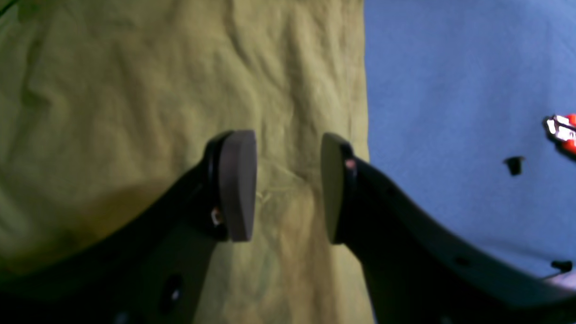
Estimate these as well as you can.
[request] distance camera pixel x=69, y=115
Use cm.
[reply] 19.3 cm
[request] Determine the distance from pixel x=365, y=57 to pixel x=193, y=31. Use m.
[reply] 0.142 m
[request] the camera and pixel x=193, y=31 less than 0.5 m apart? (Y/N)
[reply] Y
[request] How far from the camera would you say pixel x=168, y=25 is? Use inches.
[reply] 8.1 in
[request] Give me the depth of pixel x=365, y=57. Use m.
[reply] 0.214 m
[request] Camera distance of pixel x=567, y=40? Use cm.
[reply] 22.8 cm
